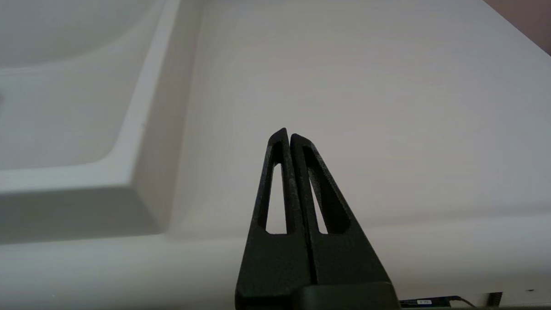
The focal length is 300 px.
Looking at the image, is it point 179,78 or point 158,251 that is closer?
point 158,251

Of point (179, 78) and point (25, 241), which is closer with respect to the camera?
point (25, 241)

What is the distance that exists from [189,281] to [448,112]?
26.1cm

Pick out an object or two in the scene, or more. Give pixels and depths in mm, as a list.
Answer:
- counter (364, 103): 284 mm

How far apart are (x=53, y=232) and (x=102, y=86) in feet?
0.726

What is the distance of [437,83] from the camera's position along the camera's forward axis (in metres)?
0.301

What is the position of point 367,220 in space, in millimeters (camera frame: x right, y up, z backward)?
(65, -46, -208)

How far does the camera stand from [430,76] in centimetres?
30.8

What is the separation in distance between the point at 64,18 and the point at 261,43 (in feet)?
0.843

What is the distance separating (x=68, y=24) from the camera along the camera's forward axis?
1.220 ft

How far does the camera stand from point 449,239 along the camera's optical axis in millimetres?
186

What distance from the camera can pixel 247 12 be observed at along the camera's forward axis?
16.02 inches

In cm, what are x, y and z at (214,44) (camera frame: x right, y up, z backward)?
(-7.4, 13.6, -35.9)

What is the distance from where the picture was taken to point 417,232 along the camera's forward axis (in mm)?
188

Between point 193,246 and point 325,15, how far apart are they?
345 millimetres

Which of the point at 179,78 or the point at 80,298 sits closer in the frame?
the point at 80,298

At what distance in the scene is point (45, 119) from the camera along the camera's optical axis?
315 millimetres

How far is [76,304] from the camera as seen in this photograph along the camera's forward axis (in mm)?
169
